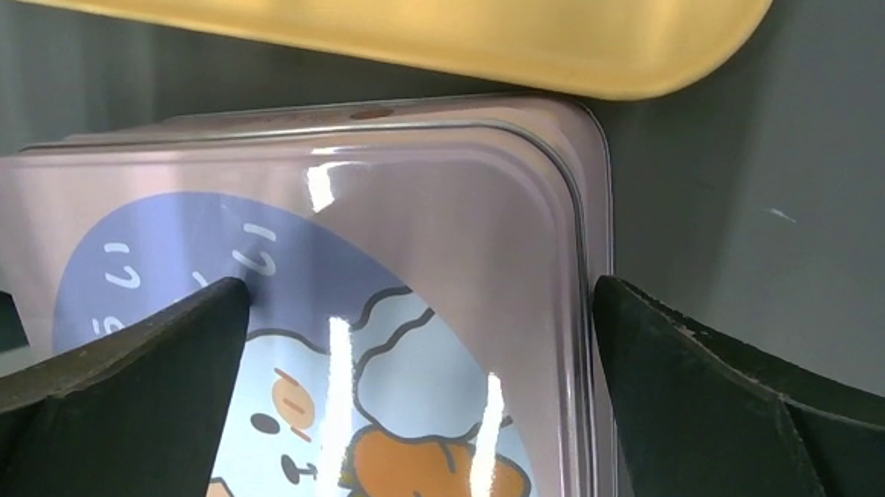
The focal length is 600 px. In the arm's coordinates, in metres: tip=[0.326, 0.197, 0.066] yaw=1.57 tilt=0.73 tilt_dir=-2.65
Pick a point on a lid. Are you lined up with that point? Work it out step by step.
Lid: pixel (409, 257)
Going straight down, the gripper lands at: (420, 289)
Offset right in the picture ≈ 0.006 m
Offset up in the picture ≈ 0.014 m
Picture right, in the arm's axes = (cos(yaw), sin(yaw)) = (cos(1.57), sin(1.57)) = (0.001, 1.000)
Picture up, in the arm's axes = (-sin(yaw), cos(yaw)) = (-1.000, 0.001)
Move = offset right * picture right + offset up * picture up = 0.006 * (0.001, 1.000) + 0.014 * (-1.000, 0.001) = (-0.014, 0.006) m
New position = tip + move = (0.326, 0.197) + (-0.014, 0.006) = (0.312, 0.203) m
Distance to move = sqrt((-0.014)^2 + 0.006^2) = 0.015 m
Lined up (within 0.02 m)? 0.015 < 0.02, so yes
